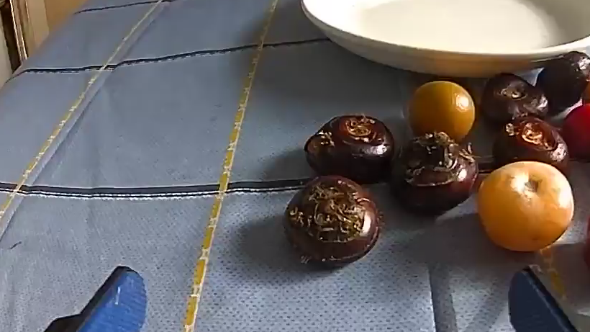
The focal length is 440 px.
> To end up at the dark fruit at (330, 218), should the white plate at (446, 13) be nudged left or right? Format: JSON
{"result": "left"}
> With the white plate at (446, 13) as the reference, is the dark fruit at (330, 218) down or up on screen? Format: JSON
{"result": "down"}
> Is the white plate at (446, 13) at a smaller or larger distance from the camera than the dark fruit at (330, 218)? Say closer or farther. Format: JSON
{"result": "farther"}
